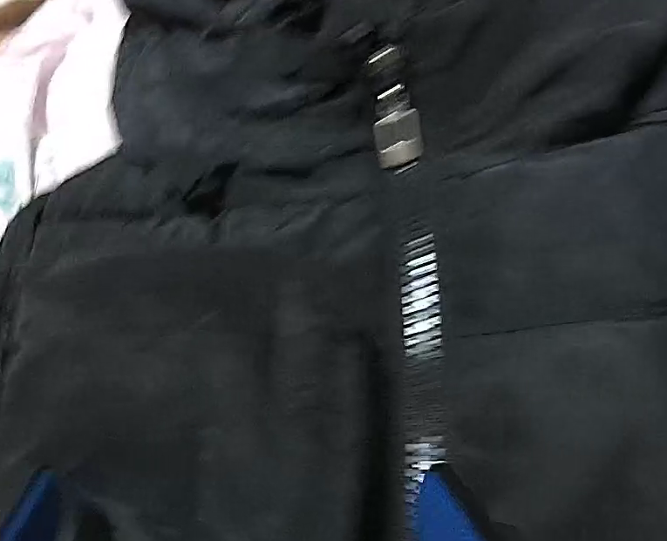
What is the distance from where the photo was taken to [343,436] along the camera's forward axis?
13.2cm

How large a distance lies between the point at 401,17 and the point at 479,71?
4.0 cm

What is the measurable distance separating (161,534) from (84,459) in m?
0.030

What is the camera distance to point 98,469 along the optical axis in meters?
0.124

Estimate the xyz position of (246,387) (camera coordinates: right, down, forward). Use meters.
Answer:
(-0.023, 0.031, 0.141)

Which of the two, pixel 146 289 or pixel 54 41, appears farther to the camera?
pixel 54 41

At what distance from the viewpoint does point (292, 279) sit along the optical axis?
16.5cm

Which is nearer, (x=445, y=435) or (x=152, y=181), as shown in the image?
(x=445, y=435)

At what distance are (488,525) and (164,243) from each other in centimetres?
14.7

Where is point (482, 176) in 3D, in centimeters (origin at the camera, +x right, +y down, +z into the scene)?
(4.8, -3.0, 16.5)

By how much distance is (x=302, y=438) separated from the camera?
0.133 metres

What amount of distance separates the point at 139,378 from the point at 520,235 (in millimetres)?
116

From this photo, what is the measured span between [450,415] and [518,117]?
103 mm

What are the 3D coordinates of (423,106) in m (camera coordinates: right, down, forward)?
(0.033, -0.058, 0.184)

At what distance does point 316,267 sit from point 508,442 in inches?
3.09

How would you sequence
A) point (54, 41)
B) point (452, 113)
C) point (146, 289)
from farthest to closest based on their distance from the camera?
1. point (54, 41)
2. point (452, 113)
3. point (146, 289)

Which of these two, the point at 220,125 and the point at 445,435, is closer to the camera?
the point at 445,435

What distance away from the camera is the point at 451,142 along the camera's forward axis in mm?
177

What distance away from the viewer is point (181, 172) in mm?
206

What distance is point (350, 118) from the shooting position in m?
0.191

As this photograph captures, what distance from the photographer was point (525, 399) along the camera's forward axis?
0.405ft

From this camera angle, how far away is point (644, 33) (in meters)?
0.157

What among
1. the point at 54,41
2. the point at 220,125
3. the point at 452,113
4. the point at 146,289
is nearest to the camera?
the point at 146,289
